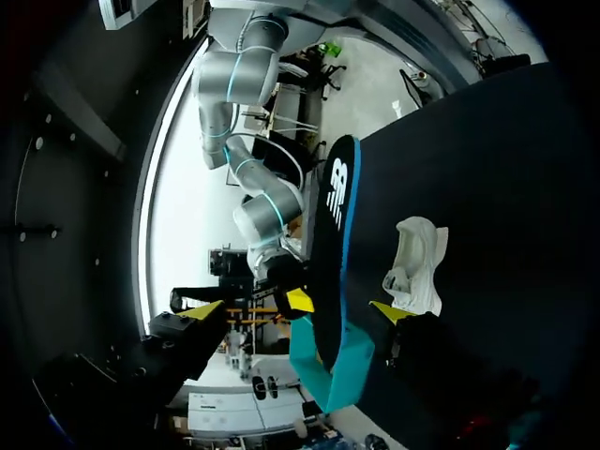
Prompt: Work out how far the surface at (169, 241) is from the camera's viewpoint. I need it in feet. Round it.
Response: 9

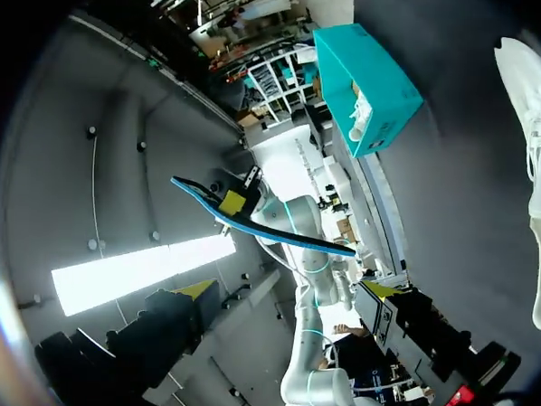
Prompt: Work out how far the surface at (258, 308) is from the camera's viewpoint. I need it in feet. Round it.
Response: 13

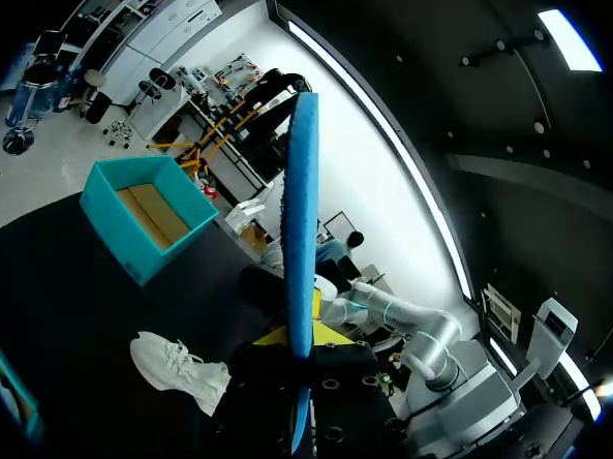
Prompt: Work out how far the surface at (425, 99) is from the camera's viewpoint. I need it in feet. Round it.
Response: 8

